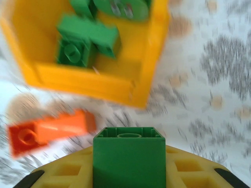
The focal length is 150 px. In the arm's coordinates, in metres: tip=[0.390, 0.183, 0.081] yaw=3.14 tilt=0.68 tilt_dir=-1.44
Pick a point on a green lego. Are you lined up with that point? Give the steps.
Green lego: at (128, 154)
Spot straight below the gripper: (128, 152)
Gap right in the picture ~ 0.004 m
Gap up in the picture ~ 0.004 m
Picture right, in the arm's axes = (cos(yaw), sin(yaw)) = (cos(3.14), sin(3.14)) = (-1.000, 0.002)
Picture up, in the arm's axes = (-sin(yaw), cos(yaw)) = (-0.002, -1.000)
Move = gap right * picture right + gap up * picture up = 0.004 * (-1.000, 0.002) + 0.004 * (-0.002, -1.000) = (-0.004, -0.004) m
New position = tip + move = (0.390, 0.183) + (-0.004, -0.004) = (0.386, 0.179) m
Length of the move = sqrt((-0.004)**2 + (-0.004)**2) = 0.006 m
Lined up (within 0.02 m)? 0.006 < 0.02, so yes
